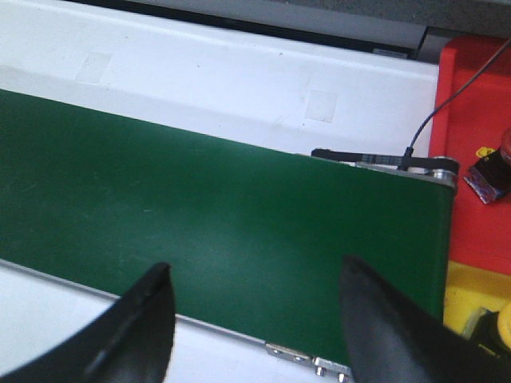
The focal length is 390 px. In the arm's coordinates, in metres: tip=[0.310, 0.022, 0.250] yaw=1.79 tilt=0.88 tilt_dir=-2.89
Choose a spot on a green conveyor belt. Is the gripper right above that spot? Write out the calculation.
Green conveyor belt: pixel (108, 195)
Where the gripper would land: (275, 362)
Offset right in the image: about -0.128 m
Offset up in the image: about 0.122 m
Image right, in the arm's axes = (cos(yaw), sin(yaw)) = (cos(1.79), sin(1.79)) = (-0.217, 0.976)
Image up, in the arm's axes = (-sin(yaw), cos(yaw)) = (-0.976, -0.217)
Move = offset right * image right + offset up * image up = -0.128 * (-0.217, 0.976) + 0.122 * (-0.976, -0.217) = (-0.091, -0.151) m
Goal = tip + move = (0.310, 0.022) + (-0.091, -0.151) = (0.219, -0.129) m
Length of the move = sqrt((-0.091)^2 + (-0.151)^2) = 0.176 m
Lined up (within 0.02 m)? 0.176 >= 0.02, so no
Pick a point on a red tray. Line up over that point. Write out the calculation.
Red tray: pixel (476, 119)
Where the gripper would land: (275, 362)
Offset right in the image: about 0.218 m
Offset up in the image: about 0.230 m
Image right, in the arm's axes = (cos(yaw), sin(yaw)) = (cos(1.79), sin(1.79)) = (-0.217, 0.976)
Image up, in the arm's axes = (-sin(yaw), cos(yaw)) = (-0.976, -0.217)
Move = offset right * image right + offset up * image up = 0.218 * (-0.217, 0.976) + 0.230 * (-0.976, -0.217) = (-0.272, 0.163) m
Goal = tip + move = (0.310, 0.022) + (-0.272, 0.163) = (0.038, 0.185) m
Length of the move = sqrt((-0.272)^2 + 0.163^2) = 0.317 m
Lined up before the move (within 0.02 m)? 0.317 >= 0.02, so no
